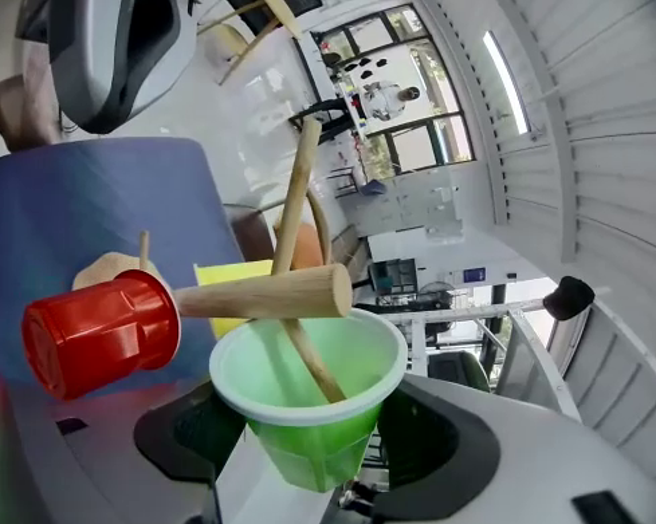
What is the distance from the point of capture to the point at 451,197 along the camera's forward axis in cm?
328.6

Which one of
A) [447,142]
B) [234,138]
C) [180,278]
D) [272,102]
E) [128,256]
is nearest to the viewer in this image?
[128,256]

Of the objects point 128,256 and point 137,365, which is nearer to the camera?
point 137,365

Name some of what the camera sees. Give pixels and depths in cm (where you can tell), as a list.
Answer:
- thicker peg (262, 291): 7.9 cm
- green cup (307, 394)
- red cup (98, 331)

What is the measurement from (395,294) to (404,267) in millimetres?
646

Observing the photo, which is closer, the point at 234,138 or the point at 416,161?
the point at 234,138

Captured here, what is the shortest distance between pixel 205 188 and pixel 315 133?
16.17 inches

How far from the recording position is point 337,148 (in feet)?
11.49

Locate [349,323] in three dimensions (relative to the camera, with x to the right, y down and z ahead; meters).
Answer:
(0.010, 0.028, 0.090)

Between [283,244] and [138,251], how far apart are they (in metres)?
0.32

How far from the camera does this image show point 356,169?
3534 millimetres

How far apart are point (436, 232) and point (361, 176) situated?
1.72 metres

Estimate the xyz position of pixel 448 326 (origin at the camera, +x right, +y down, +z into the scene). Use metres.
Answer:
(2.777, 1.431, 4.189)

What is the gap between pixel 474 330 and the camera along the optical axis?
4207 millimetres

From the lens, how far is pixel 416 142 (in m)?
3.33

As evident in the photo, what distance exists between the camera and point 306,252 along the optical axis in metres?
1.42

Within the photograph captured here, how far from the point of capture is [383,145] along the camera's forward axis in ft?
11.36

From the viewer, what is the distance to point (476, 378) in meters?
0.61
